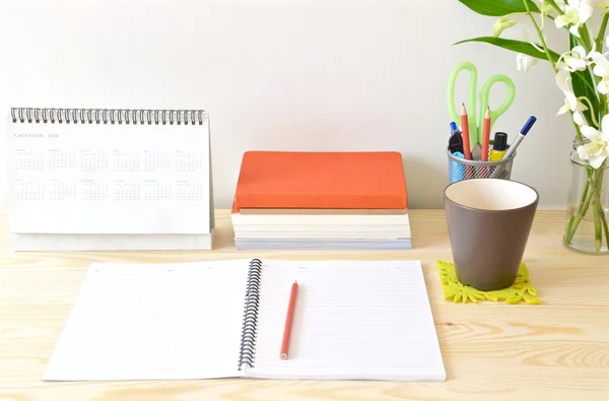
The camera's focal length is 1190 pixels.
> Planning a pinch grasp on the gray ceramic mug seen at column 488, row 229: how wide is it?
7.8 cm wide.
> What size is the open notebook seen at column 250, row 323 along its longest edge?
It comes to about 34.6 cm.
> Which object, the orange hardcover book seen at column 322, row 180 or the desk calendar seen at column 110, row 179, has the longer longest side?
The desk calendar comes out bigger.
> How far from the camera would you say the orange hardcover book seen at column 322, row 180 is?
Its depth is about 126.3 cm.
